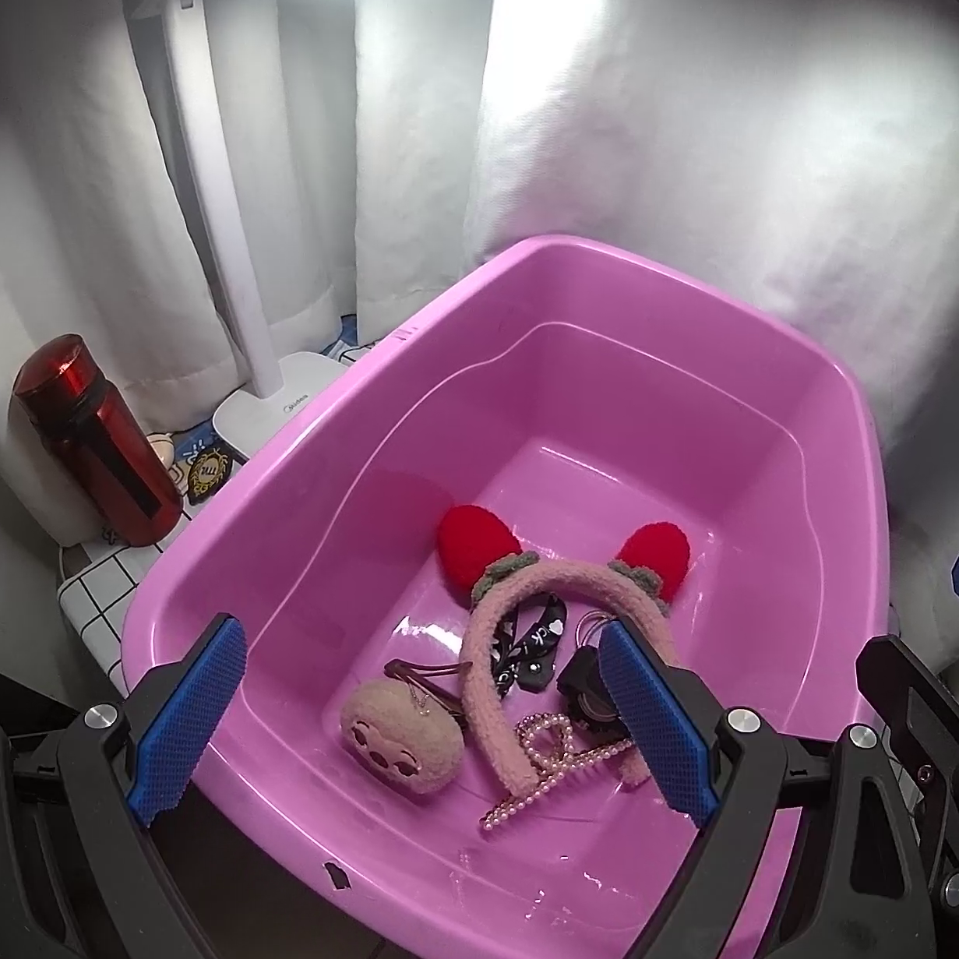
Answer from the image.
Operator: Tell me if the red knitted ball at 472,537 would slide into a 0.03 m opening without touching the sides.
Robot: No.
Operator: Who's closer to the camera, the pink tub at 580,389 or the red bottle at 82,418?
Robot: The red bottle.
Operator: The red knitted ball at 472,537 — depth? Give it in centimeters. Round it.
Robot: 32 cm.
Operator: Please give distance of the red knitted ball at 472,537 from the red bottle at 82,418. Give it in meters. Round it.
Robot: 0.28 m.
